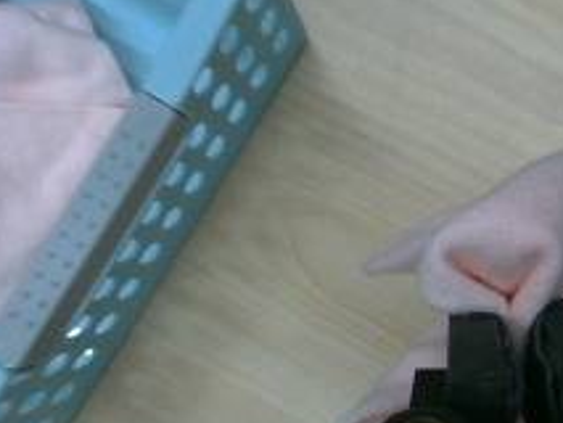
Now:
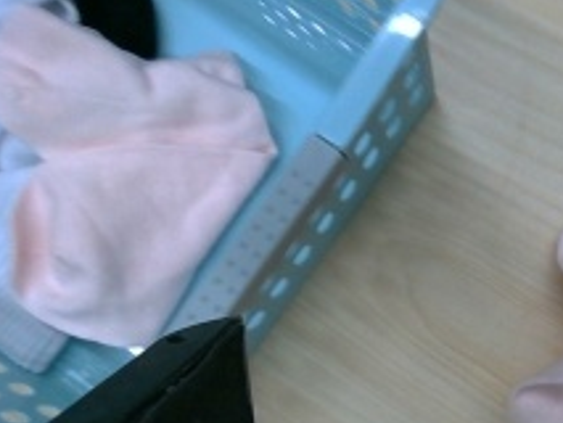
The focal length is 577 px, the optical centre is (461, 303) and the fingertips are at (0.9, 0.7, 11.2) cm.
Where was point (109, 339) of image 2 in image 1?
out of view
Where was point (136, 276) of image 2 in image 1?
out of view
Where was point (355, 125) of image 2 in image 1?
[190, 77]
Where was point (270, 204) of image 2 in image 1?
[102, 170]
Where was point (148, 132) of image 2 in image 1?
out of view
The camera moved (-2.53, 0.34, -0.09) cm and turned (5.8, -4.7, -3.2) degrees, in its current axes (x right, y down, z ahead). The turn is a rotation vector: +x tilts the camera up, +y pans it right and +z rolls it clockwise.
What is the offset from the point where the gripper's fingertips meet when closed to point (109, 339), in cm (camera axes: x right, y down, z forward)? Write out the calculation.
In image 1: out of view, so can't triangulate
Estimated depth ~ 22.4 cm
Right of the camera = (x - centre x) * depth / focal length = (109 - 461) * 22.4 / 577 = -13.7 cm
Down from the camera = (y - centre y) * depth / focal length = (339 - 303) * 22.4 / 577 = 1.4 cm
From the fingertips = (right, down, depth) - fingertips = (-13.7, 1.4, 22.4) - (0.9, 0.7, 11.2) = (-14.6, 0.7, 11.2) cm
Between the fingers? no
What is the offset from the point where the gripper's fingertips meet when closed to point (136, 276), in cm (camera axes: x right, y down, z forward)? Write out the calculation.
In image 1: out of view, so can't triangulate
Estimated depth ~ 22.0 cm
Right of the camera = (x - centre x) * depth / focal length = (136 - 461) * 22.0 / 577 = -12.4 cm
Down from the camera = (y - centre y) * depth / focal length = (276 - 303) * 22.0 / 577 = -1.0 cm
From the fingertips = (right, down, depth) - fingertips = (-12.4, -1.0, 22.0) - (0.9, 0.7, 11.2) = (-13.3, -1.7, 10.8) cm
Between the fingers? no
